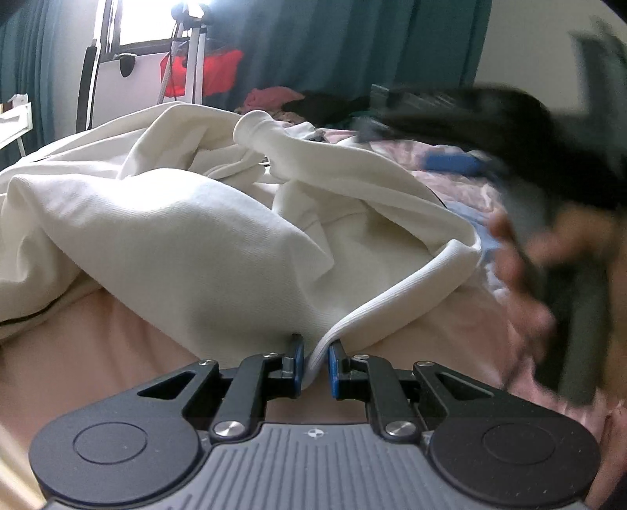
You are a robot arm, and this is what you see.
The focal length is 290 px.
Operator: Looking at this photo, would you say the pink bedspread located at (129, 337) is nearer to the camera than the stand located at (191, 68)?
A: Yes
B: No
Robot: A: Yes
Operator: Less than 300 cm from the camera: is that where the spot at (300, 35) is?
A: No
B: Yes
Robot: B: Yes
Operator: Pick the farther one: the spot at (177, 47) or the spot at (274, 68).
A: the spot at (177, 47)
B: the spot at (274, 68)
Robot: B: the spot at (274, 68)
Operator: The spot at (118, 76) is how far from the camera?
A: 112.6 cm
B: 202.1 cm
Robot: A: 112.6 cm
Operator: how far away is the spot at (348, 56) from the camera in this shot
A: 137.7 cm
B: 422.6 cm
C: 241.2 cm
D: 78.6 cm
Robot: A: 137.7 cm
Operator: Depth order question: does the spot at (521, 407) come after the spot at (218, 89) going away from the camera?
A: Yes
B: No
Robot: B: No
